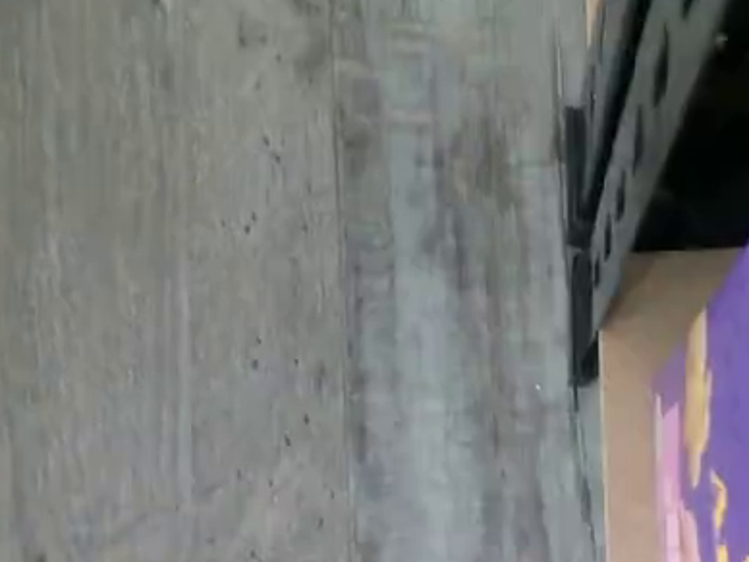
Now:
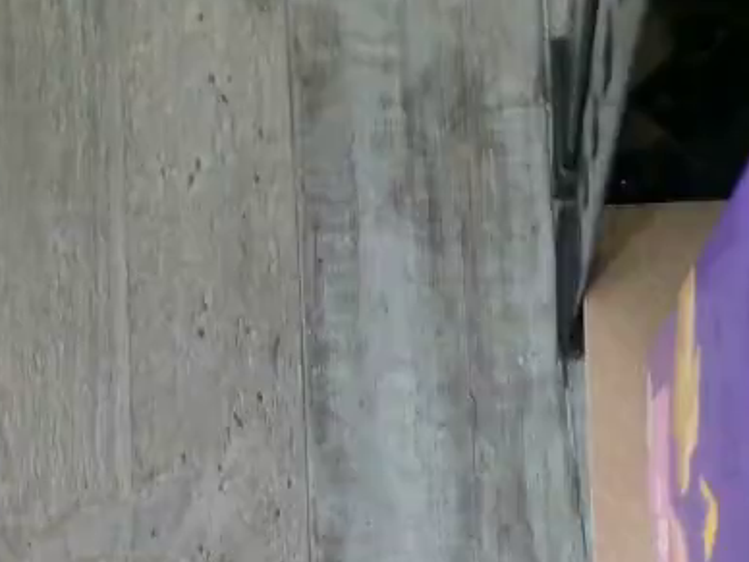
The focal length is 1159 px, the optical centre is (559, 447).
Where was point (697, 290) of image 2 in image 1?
[709, 326]
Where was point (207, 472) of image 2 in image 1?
[259, 486]
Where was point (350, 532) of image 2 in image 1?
[386, 539]
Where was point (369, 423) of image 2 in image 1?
[403, 443]
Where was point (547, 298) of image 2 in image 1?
[562, 332]
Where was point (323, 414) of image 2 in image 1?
[362, 434]
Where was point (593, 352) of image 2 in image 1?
[606, 378]
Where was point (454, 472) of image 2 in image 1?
[478, 486]
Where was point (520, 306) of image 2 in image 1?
[537, 338]
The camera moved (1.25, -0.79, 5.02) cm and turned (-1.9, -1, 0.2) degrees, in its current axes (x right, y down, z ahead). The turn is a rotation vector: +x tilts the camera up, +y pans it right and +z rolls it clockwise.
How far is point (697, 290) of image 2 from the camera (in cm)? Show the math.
Same point in image 1: (709, 326)
Lens distortion: small
With the camera's turn undone = (709, 326) rotated by (1.9, 1, -0.2) degrees = (730, 286)
Shift in x = 730 - 697 = 33 px
Pixels from centre = 730 - 559 = 171 px
Depth = (focal length · move right - pixels from centre · move ahead) / shift = (1159 · 1.25 - 171 · 5.02) / 33 = (1448.75 - 858.42) / 33 = 590.33 / 33 = 17.9 cm
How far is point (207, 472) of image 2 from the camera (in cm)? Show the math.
Same point in image 1: (259, 486)
Lens distortion: small
With the camera's turn undone = (259, 486) rotated by (1.9, 1, -0.2) degrees = (281, 448)
Shift in x = 281 - 207 = 74 px
Pixels from centre = 281 - 559 = -278 px
Depth = (focal length · move right - pixels from centre · move ahead) / shift = (1159 · 1.25 - (-278) · 5.02) / 74 = (1448.75 - (-1395.56)) / 74 = 2844.31 / 74 = 38.4 cm
